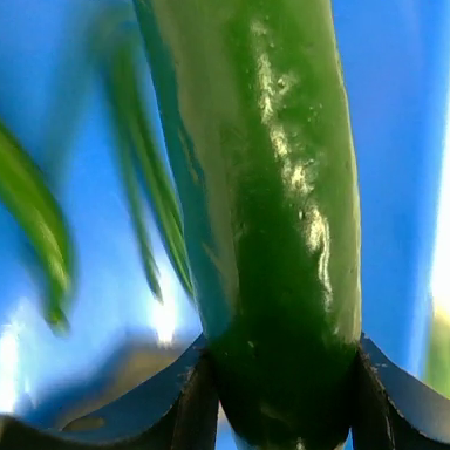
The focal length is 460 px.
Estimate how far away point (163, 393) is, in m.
0.091
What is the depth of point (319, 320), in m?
0.102
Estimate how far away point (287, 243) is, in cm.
9.2
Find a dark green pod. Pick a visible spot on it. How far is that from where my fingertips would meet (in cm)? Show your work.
Where the fingertips would meet: pixel (282, 329), depth: about 14.9 cm
Dark green pod: pixel (283, 230), depth: about 9.1 cm
Ahead = object depth - fingertip depth = 9.1 - 14.9 = -5.8 cm
Right of the fingertips: about 0.1 cm
Down from the fingertips: about -2.6 cm
Distance = sqrt(ahead^2 + right^2 + down^2) = sqrt((-5.8)^2 + 0.1^2 + (-2.6)^2) = 6.4 cm
